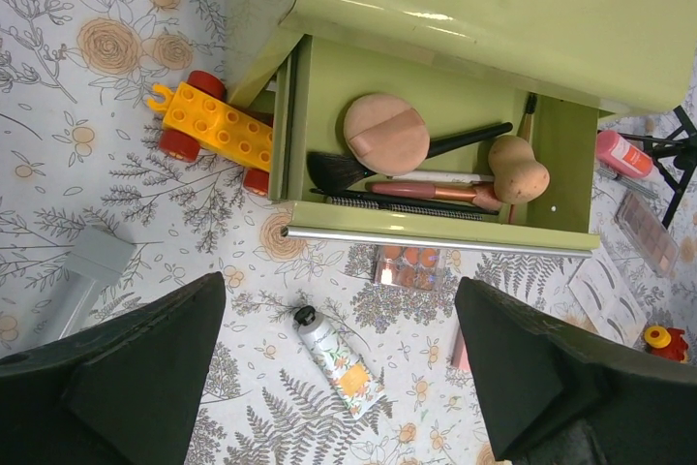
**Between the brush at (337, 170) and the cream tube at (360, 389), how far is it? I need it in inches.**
7.9 inches

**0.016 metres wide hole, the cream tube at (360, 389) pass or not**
no

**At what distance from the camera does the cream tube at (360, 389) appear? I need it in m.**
0.361 metres

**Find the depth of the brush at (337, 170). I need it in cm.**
26.1 centimetres

